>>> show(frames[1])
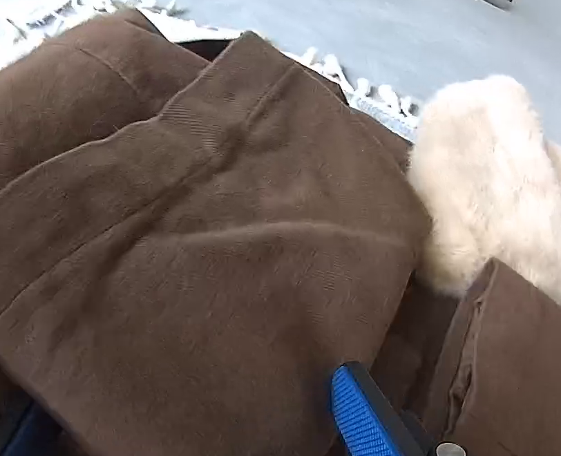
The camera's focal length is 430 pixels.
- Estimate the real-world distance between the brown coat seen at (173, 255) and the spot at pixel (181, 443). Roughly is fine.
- around 2 inches
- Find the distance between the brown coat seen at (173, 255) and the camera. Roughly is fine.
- around 4 inches
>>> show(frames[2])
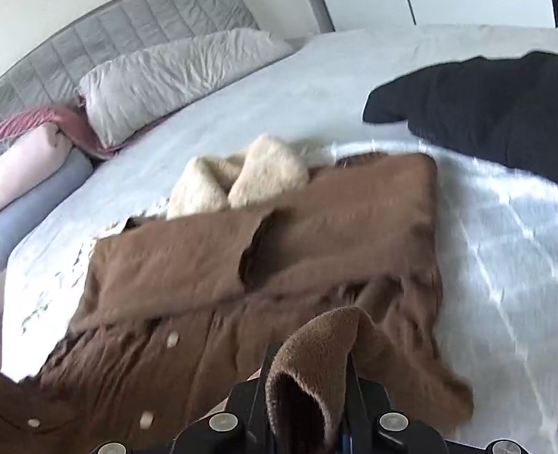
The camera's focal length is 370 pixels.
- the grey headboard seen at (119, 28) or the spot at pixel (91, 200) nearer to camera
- the spot at pixel (91, 200)
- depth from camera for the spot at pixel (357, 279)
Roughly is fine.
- around 12 inches
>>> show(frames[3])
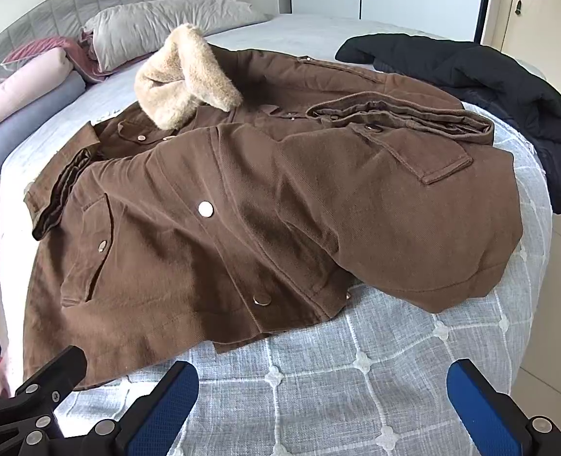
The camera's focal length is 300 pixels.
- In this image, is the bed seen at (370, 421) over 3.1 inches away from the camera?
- yes
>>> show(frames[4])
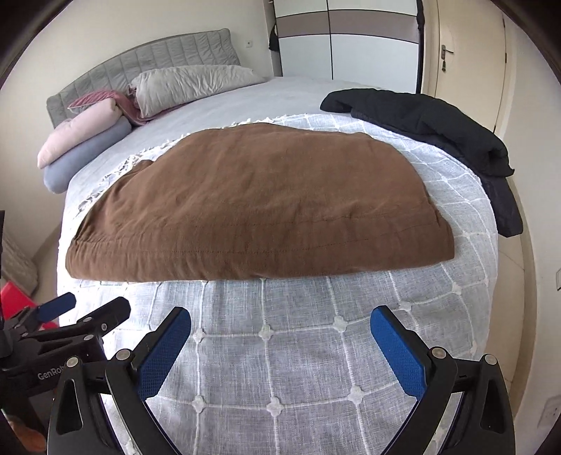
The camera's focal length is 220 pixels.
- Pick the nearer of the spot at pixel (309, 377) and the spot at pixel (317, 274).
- the spot at pixel (309, 377)
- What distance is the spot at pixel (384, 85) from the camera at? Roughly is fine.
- around 54 inches
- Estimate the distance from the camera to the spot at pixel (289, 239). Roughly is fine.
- around 9 inches
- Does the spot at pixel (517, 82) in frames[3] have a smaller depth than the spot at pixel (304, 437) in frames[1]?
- no
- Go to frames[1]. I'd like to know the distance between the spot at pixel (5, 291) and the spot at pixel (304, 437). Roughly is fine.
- around 3 inches
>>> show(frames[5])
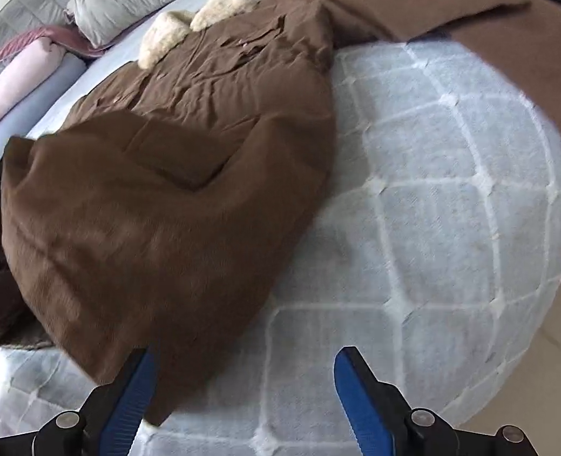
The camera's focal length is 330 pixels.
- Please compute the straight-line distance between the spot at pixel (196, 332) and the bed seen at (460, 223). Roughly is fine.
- around 6 inches
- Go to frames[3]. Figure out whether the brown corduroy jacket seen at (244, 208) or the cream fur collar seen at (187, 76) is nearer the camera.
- the brown corduroy jacket
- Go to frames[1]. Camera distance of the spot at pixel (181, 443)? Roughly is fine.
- around 3 inches
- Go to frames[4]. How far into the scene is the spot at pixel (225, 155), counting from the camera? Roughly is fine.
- around 14 inches
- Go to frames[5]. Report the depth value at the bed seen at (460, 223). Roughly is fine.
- around 7 inches
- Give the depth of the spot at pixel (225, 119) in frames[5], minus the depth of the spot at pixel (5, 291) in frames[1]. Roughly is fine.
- 8 inches
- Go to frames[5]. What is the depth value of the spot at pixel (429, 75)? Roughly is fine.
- around 9 inches
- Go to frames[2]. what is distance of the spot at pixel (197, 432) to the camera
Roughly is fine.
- around 3 inches
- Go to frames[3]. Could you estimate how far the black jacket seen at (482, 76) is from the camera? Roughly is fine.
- around 14 inches
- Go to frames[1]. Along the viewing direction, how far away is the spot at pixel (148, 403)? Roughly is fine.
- around 3 inches
